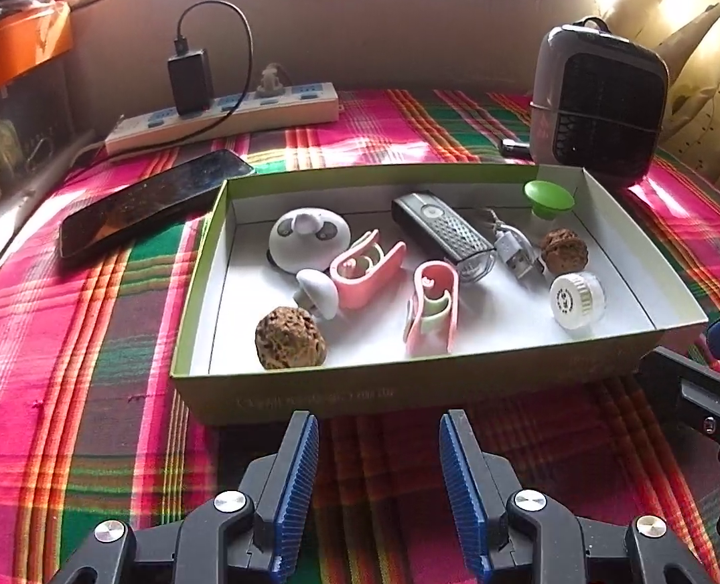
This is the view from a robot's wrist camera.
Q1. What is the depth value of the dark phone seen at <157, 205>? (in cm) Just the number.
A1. 26.9

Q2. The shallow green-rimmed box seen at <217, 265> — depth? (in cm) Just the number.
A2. 20.6

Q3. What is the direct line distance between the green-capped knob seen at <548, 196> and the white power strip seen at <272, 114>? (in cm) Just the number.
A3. 28.0

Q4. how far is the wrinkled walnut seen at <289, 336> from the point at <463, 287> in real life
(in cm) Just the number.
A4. 10.0

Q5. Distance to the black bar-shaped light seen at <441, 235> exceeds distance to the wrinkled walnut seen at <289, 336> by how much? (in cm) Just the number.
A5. 5.2

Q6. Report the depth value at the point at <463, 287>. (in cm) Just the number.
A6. 21.2

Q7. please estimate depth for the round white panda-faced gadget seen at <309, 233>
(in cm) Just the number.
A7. 21.6

